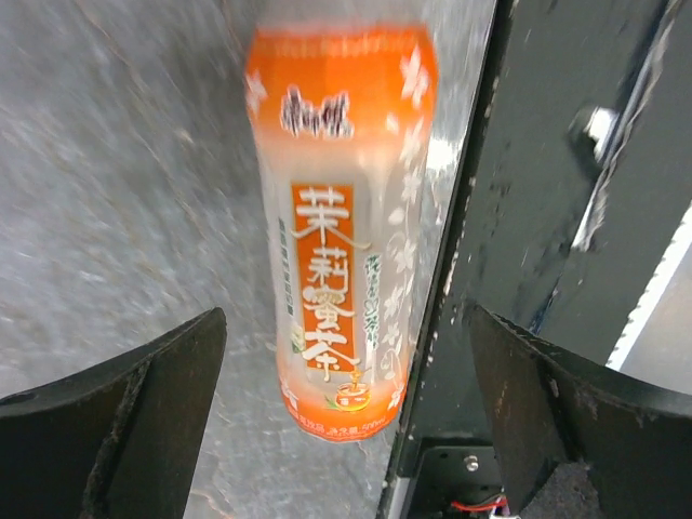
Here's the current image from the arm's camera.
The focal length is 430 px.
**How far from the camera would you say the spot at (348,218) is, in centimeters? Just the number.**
13.3

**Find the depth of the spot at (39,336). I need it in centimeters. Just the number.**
23.7

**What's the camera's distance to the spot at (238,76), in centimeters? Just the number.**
17.3

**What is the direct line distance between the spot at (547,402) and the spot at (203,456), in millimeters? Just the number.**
278

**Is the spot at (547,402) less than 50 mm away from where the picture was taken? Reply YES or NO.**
NO.

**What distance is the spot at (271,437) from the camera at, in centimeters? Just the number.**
29.3

